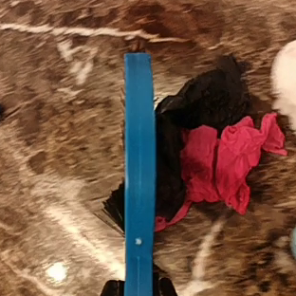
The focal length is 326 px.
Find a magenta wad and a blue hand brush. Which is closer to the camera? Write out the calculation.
Magenta wad: at (230, 165), depth ≈ 14.3 cm
Blue hand brush: at (138, 184), depth ≈ 8.2 cm
Comparison: 8.2 < 14.3
Closer to the camera: blue hand brush
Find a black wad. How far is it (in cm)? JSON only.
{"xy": [207, 98], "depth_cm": 15.5}
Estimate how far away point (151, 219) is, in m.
0.083
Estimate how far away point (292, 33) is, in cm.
16.2
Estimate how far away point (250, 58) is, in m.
0.169
